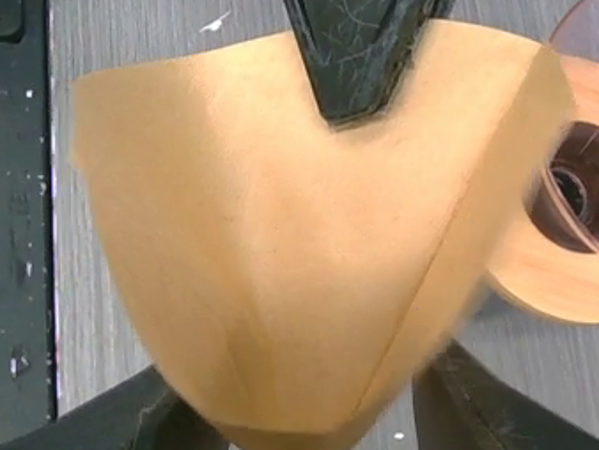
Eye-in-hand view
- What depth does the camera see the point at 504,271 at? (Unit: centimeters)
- Looks like 28 cm.
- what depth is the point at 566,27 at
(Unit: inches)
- Looks like 9 in.
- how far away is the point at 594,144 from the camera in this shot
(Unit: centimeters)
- I'd estimate 30 cm.
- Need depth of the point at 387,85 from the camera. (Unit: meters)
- Looks like 0.14 m.
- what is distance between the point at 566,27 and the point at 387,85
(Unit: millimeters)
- About 125 mm.
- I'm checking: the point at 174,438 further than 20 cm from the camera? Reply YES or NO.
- NO
